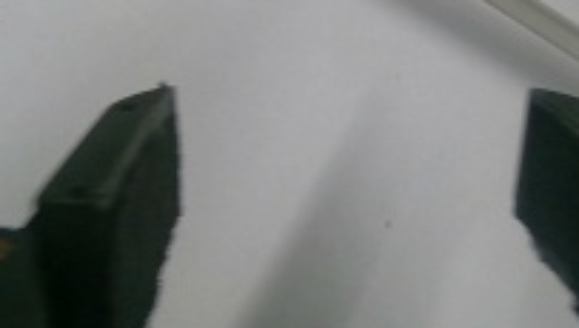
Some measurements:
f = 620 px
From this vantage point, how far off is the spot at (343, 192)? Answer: About 6.6 inches.
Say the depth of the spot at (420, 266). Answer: About 6.3 inches.
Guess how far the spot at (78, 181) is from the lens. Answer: About 2.9 inches.
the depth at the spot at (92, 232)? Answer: About 2.7 inches.
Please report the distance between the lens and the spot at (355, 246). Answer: About 6.3 inches.
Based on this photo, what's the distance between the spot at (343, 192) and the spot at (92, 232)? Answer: About 4.1 inches.
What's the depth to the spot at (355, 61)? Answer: About 7.4 inches.
